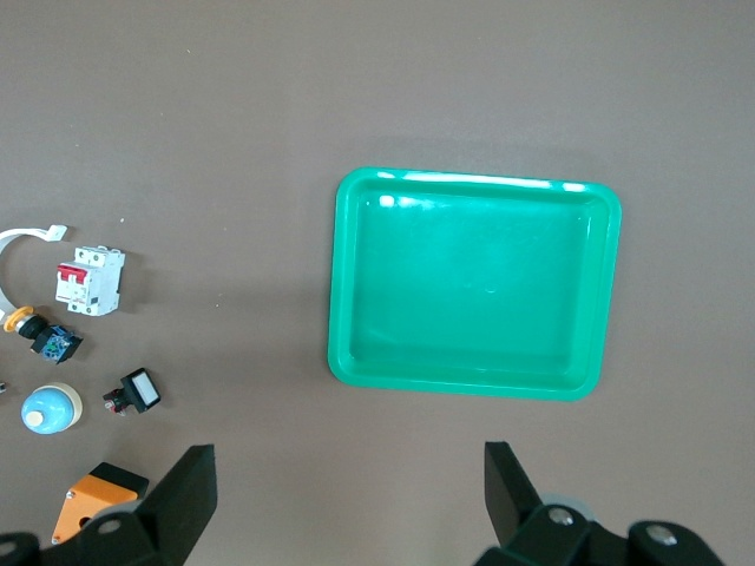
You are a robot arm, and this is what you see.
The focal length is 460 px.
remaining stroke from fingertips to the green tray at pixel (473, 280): 40.8cm
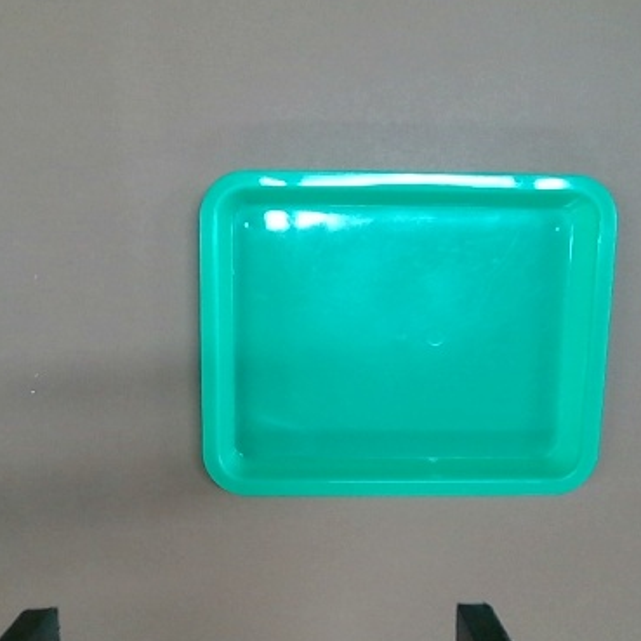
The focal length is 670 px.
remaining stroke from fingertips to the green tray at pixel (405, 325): 41.4cm
